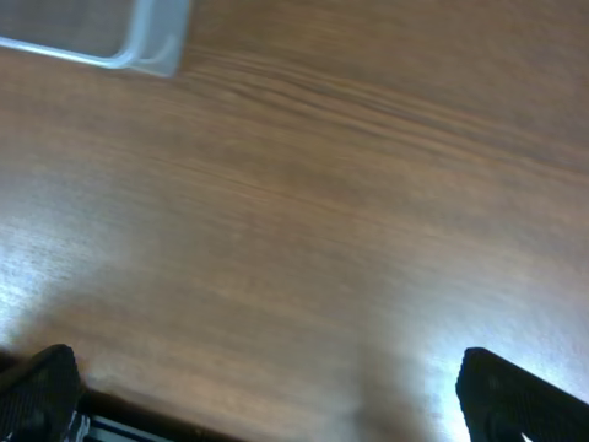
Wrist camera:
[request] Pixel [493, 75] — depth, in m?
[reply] Approx. 0.32 m
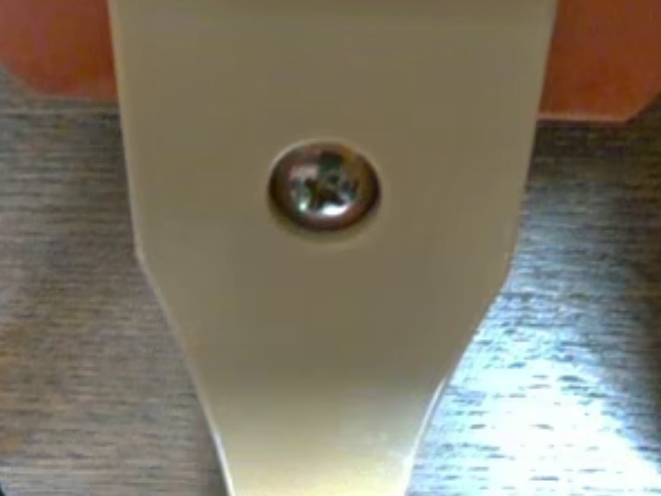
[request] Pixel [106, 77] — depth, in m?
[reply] Approx. 0.06 m
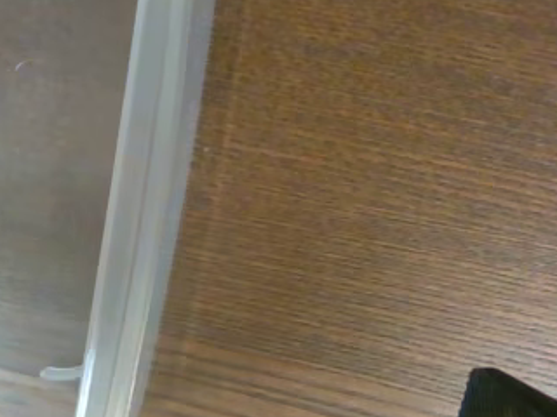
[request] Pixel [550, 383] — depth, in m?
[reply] Approx. 0.19 m
